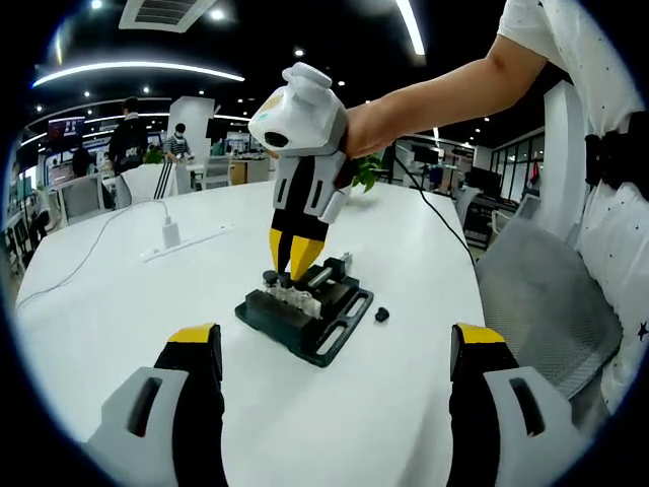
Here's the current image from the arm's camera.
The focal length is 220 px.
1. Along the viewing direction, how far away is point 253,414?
The camera is 12.6 cm from point 253,414.
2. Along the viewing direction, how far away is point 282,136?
The camera is 16.5 cm from point 282,136.
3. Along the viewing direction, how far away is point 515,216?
The camera is 35.6 cm from point 515,216.
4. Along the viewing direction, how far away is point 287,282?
The camera is 22.2 cm from point 287,282.
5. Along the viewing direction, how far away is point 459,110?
The camera is 17.6 cm from point 459,110.
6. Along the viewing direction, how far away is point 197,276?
The camera is 30.2 cm from point 197,276.
